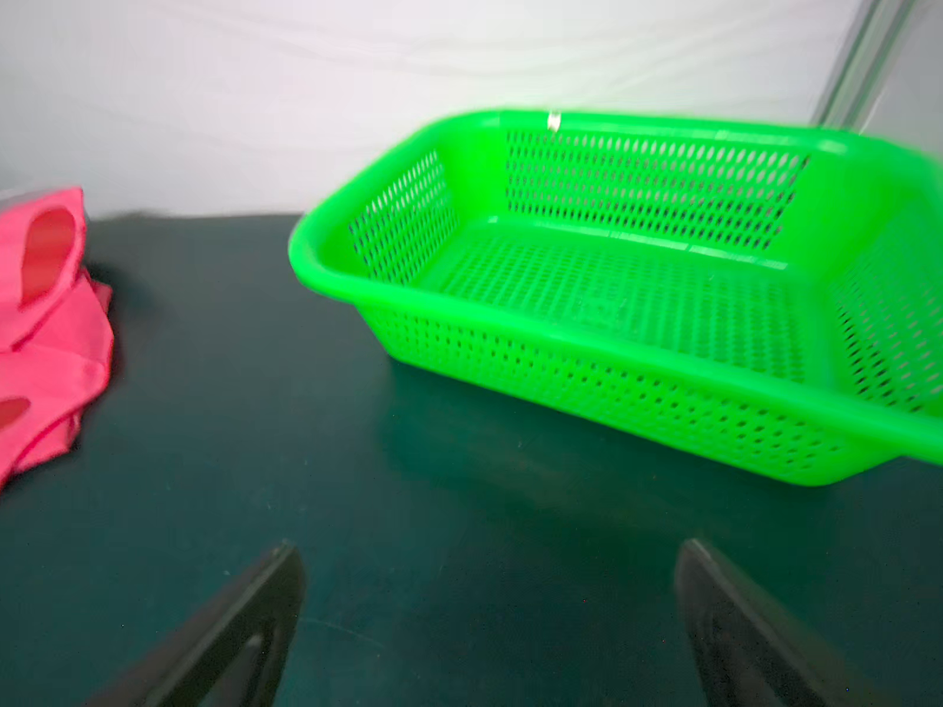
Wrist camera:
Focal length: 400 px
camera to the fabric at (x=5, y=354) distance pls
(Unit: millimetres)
~318 mm.
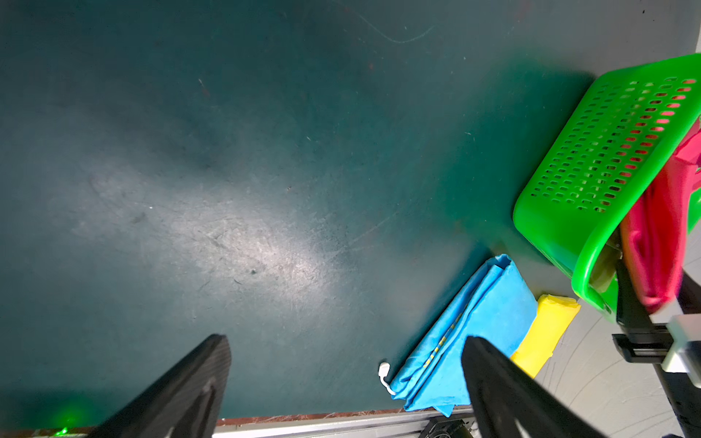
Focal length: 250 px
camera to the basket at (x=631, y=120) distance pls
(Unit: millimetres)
~230 mm.
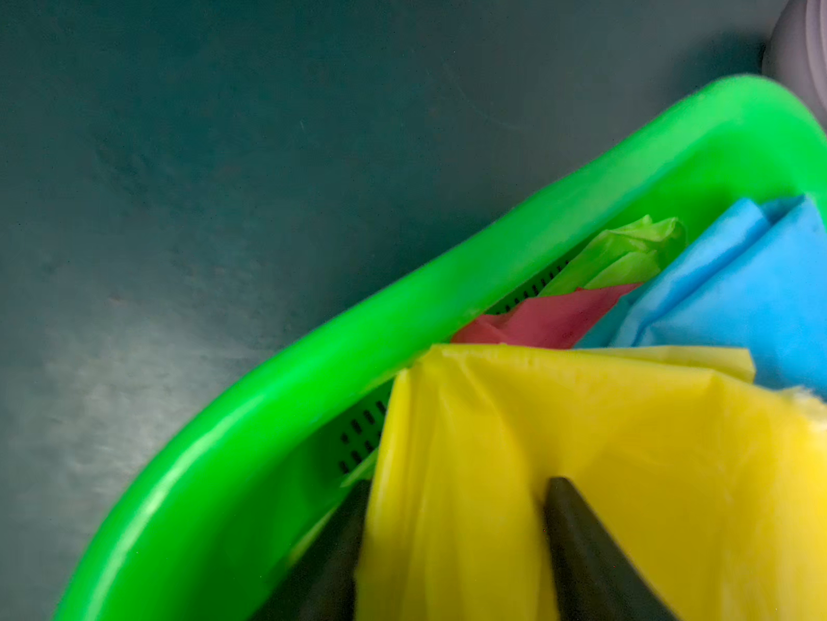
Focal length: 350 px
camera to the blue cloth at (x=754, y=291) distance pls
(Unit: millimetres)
~134 mm.
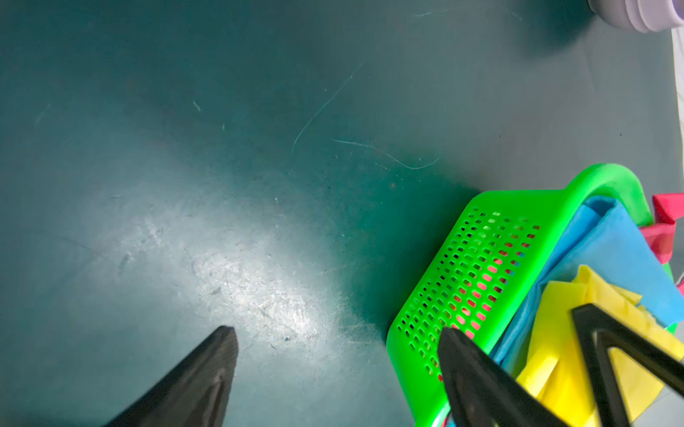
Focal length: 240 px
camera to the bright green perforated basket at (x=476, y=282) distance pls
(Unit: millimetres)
~182 mm.
